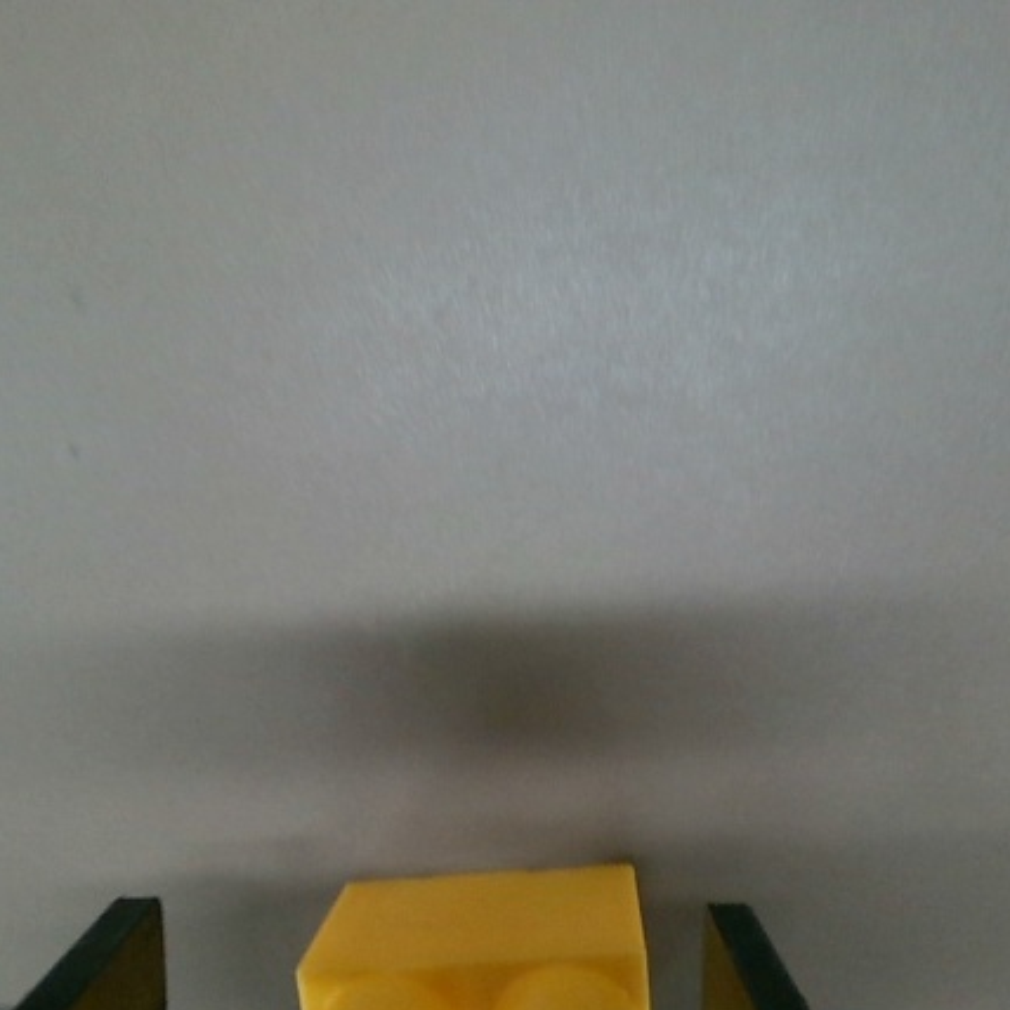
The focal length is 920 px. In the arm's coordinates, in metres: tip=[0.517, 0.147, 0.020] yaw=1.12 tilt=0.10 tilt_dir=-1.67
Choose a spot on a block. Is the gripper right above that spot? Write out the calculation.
Block: at (473, 1006)
Where the gripper would land: (438, 922)
Error right in the picture ~ 0.007 m
Error up in the picture ~ -0.008 m
Picture right, in the arm's axes = (cos(yaw), sin(yaw)) = (cos(1.12), sin(1.12)) = (0.436, 0.900)
Picture up, in the arm's axes = (-sin(yaw), cos(yaw)) = (-0.900, 0.436)
Move = error right * picture right + error up * picture up = 0.007 * (0.436, 0.900) + (-0.008) * (-0.900, 0.436) = (0.010, 0.003) m
Goal = tip + move = (0.517, 0.147) + (0.010, 0.003) = (0.527, 0.150) m
Length of the move = sqrt(0.010**2 + 0.003**2) = 0.010 m
Lined up (within 0.02 m)? 0.010 < 0.02, so yes
